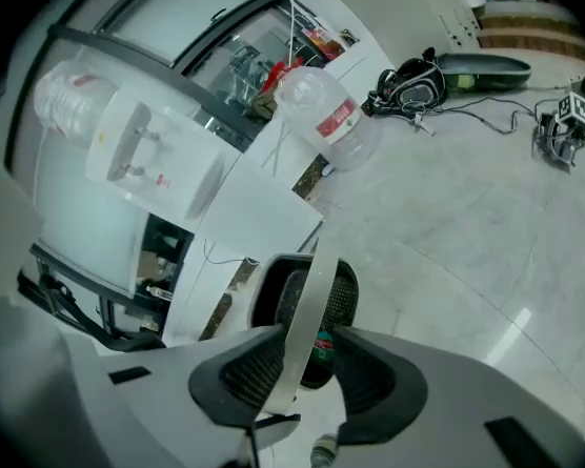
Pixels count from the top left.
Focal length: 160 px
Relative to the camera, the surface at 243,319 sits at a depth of 83.9 centimeters.
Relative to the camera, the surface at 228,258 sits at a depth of 88.8 centimeters.
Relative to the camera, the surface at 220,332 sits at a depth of 99.7 centimeters.
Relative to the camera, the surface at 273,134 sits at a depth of 69.7 centimeters.
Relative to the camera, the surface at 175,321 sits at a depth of 96.0 centimeters.
